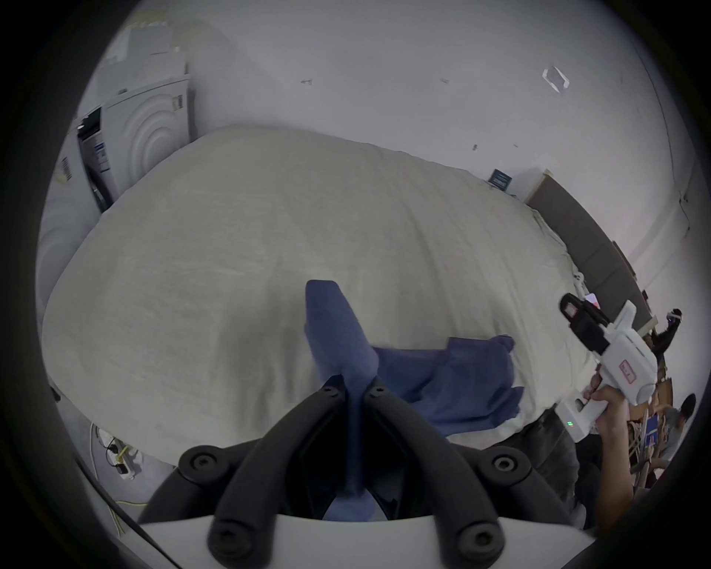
### Now find how far the point at column 373, row 256 is from the point at column 349, row 430. I need it in millimetres.
334 mm

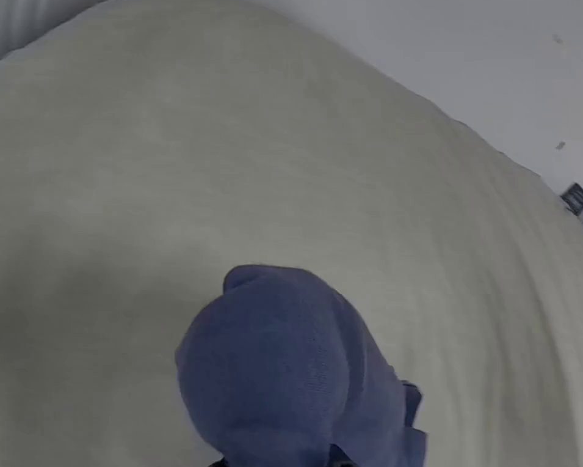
### Now find how far the point at column 44, row 153 is from the point at column 499, row 335. I need it in millimetres.
537 mm

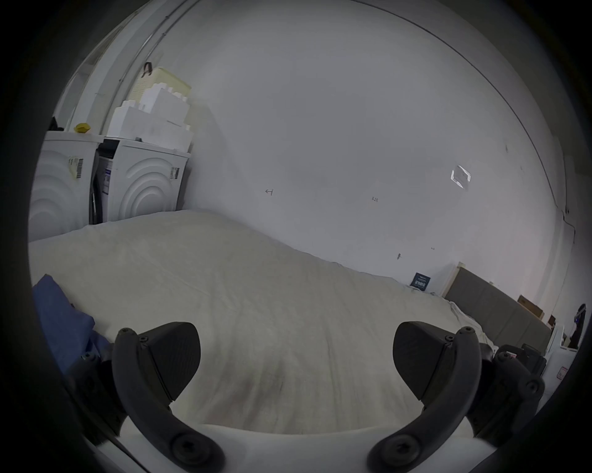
### Now find how far the point at column 393, row 135 is from the point at column 438, row 250. I need it in millimetres.
902 mm

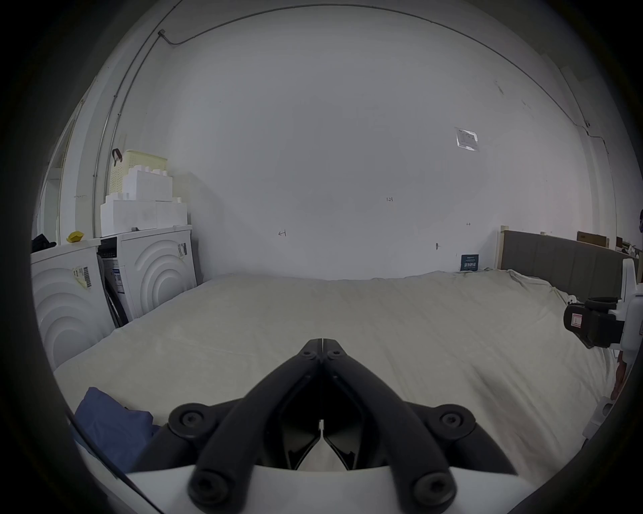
### Now find how far the point at column 241, row 367 is from the point at column 193, row 268. I need it in millimetres.
947 mm

